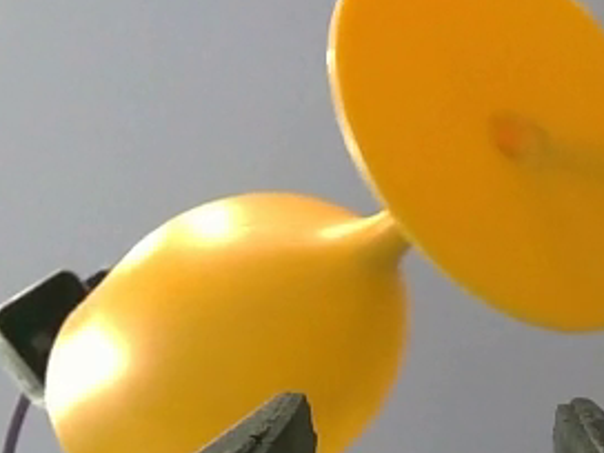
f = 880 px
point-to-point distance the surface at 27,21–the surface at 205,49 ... 13.7 cm
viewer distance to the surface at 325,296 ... 23.9 cm
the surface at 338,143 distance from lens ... 69.7 cm
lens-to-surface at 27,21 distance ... 72.7 cm
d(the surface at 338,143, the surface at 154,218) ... 16.0 cm
